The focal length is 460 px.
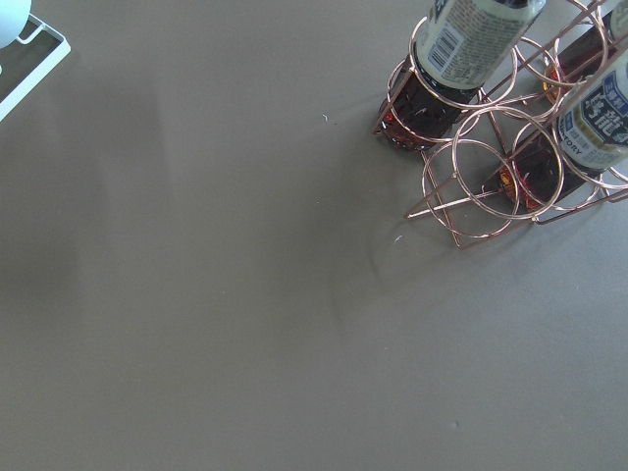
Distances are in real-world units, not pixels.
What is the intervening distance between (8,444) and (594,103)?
494 millimetres

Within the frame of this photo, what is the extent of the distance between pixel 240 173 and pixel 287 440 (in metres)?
0.237

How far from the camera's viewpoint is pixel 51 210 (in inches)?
15.34

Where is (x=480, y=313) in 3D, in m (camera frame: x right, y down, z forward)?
(0.156, 0.071, 0.429)

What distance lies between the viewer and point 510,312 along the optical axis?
43.4cm

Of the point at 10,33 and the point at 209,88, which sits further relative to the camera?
the point at 209,88

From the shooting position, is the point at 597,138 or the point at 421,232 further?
the point at 421,232

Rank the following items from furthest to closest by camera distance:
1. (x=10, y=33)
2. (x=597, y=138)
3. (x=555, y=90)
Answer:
(x=555, y=90), (x=10, y=33), (x=597, y=138)

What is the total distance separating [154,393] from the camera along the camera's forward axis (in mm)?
368

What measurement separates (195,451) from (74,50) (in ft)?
1.236

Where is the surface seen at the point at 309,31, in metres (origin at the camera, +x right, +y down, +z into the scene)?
(-0.005, -0.214, 0.474)

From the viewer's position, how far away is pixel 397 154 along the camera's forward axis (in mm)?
456

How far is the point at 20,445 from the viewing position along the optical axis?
344 mm

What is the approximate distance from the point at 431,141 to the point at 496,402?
0.245 meters

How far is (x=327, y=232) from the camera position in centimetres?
42.5

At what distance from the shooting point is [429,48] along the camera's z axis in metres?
0.335

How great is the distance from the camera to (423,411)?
0.398m

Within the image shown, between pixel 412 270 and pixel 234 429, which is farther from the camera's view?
pixel 412 270

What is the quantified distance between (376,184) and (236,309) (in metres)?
0.178

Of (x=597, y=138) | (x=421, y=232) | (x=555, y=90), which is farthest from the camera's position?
(x=555, y=90)

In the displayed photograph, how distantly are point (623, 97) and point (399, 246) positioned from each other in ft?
0.683

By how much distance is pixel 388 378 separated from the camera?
40.1 cm

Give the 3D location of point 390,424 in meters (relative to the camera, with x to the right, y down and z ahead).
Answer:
(0.065, 0.160, 0.391)
